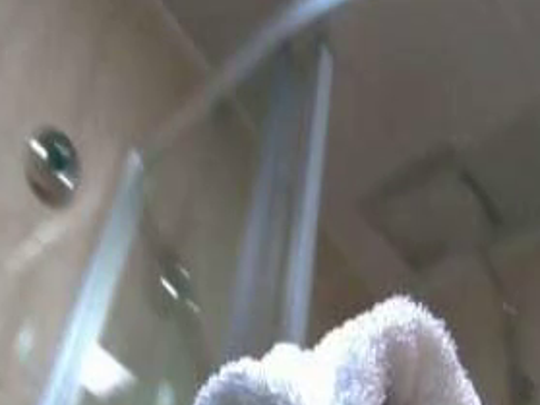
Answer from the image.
Say the depth of the surface at (41, 90). Give it in centimeters.
Roughly 109.6 centimetres
If I'm looking through this camera, how far away is the surface at (91, 111), in centimeters?
Roughly 116.7 centimetres
What's the camera's distance to the surface at (24, 229), in centimeters?
Roughly 97.8 centimetres
How far is the surface at (515, 218) from me, looking through this camera, in centimeters?
Roughly 149.5 centimetres
Let me know whether the surface at (51, 231) is farther from the camera than 60 centimetres. (Y/N)
Y
